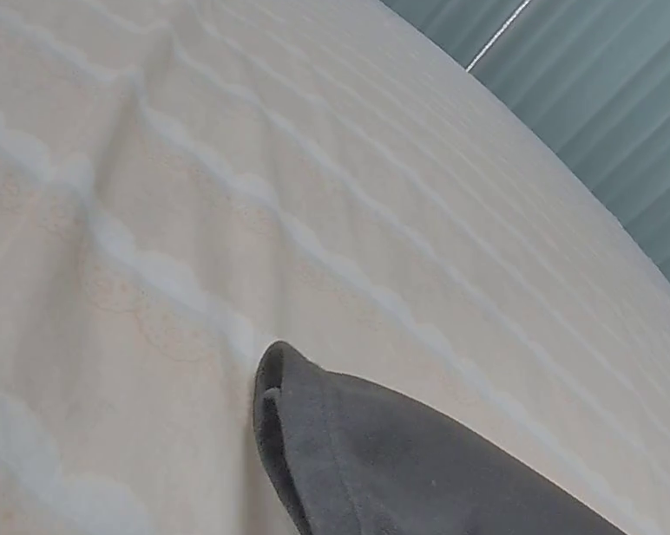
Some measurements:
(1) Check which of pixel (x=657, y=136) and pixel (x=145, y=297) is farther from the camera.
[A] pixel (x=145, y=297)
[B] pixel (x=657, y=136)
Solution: B
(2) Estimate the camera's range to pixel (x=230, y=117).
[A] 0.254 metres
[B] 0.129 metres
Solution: A
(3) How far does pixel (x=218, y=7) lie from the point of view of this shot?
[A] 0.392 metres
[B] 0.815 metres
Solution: A
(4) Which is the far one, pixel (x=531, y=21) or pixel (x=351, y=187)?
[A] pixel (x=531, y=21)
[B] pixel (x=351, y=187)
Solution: A
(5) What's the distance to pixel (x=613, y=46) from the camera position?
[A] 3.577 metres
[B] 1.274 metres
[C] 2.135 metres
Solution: B
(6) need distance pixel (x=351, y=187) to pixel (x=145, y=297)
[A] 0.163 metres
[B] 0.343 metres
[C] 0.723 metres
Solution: A
